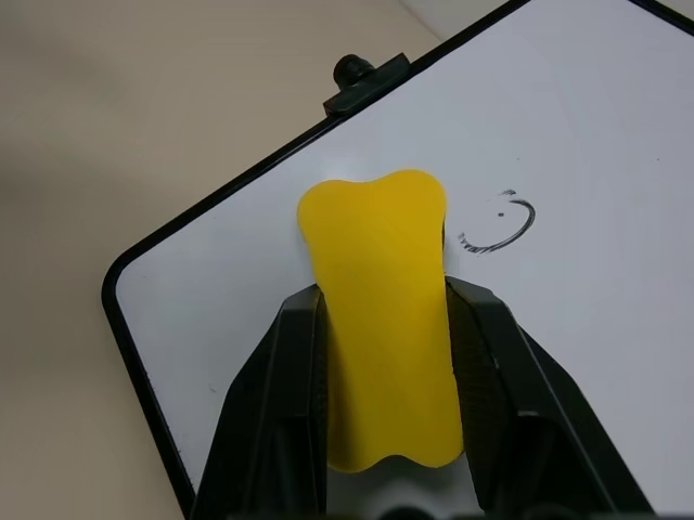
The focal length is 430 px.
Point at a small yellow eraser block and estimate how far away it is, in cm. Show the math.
Location: (372, 233)
Endpoints: (369, 182), (389, 455)
Apparent span = √((389 − 369)² + (455 − 182)²) = 274 px
Actual span ≈ 6.2 cm
Depth = focal length × actual span ÷ apparent span = 430 × 6.2 ÷ 274 = 9.7 cm
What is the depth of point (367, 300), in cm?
9.4
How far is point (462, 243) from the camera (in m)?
0.12
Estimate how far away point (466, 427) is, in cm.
8.1
